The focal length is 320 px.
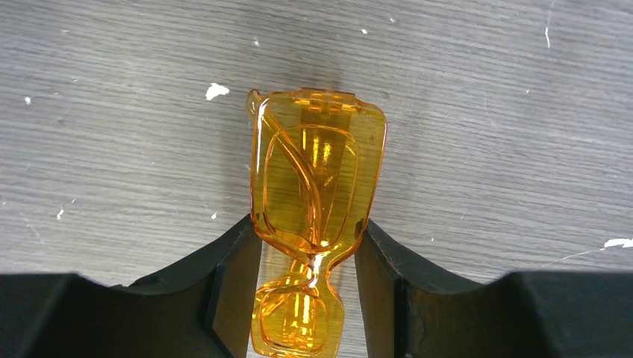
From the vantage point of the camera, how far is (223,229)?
16.9 centimetres

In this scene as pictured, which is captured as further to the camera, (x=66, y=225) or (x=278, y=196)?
(x=66, y=225)

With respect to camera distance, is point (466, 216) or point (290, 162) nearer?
point (290, 162)

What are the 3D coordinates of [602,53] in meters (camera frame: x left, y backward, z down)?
(-0.126, -0.138, -0.056)

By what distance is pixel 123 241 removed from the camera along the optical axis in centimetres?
17.1

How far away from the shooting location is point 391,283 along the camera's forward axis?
80 mm

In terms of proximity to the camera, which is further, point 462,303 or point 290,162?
point 290,162

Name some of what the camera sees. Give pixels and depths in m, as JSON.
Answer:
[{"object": "folded translucent orange plastic sunglasses", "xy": [316, 171], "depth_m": 0.121}]

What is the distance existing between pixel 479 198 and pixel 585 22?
0.086m

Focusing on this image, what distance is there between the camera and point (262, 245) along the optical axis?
15.8 cm

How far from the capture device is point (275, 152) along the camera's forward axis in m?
0.120

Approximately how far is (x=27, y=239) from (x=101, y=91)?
0.314 feet

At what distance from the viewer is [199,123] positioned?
147 millimetres

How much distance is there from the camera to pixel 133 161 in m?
0.153

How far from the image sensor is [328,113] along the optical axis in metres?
0.116

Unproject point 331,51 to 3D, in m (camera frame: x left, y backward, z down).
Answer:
(-0.008, -0.135, -0.056)

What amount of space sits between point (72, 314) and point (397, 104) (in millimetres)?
137

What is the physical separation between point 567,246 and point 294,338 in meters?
0.160
